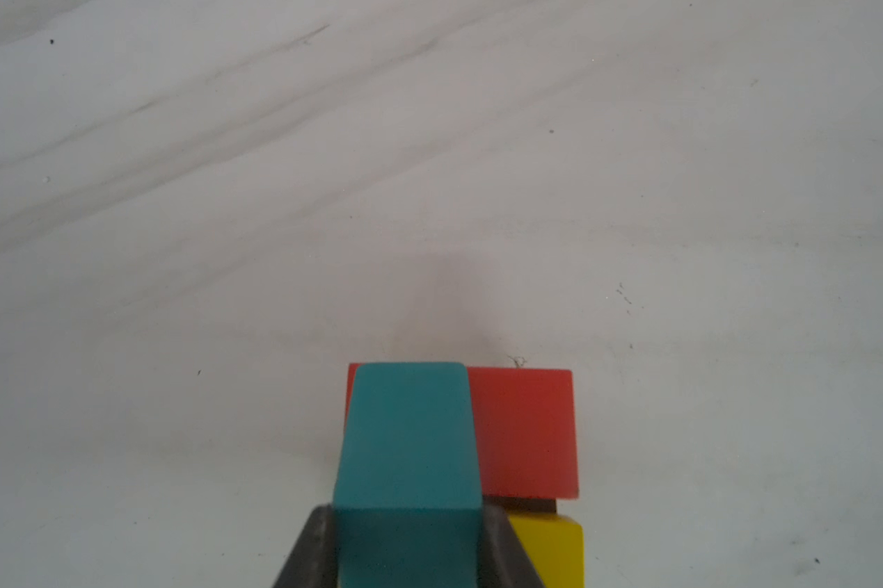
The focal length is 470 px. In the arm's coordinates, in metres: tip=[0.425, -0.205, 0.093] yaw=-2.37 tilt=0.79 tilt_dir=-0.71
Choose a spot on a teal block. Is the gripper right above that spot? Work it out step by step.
Teal block: pixel (402, 441)
Going straight down, the gripper lands at: (405, 539)
Offset right in the image ~ -0.001 m
Offset up in the image ~ 0.018 m
Image right, in the arm's axes = (cos(yaw), sin(yaw)) = (cos(-2.37), sin(-2.37)) = (-0.717, -0.697)
Image up, in the arm's axes = (-sin(yaw), cos(yaw)) = (0.697, -0.717)
Move = offset right * image right + offset up * image up = -0.001 * (-0.717, -0.697) + 0.018 * (0.697, -0.717) = (0.013, -0.012) m
New position = tip + move = (0.425, -0.205) + (0.013, -0.012) = (0.438, -0.217) m
Length of the move = sqrt(0.013**2 + (-0.012)**2) = 0.018 m
Lined up (within 0.02 m)? 0.018 < 0.02, so yes
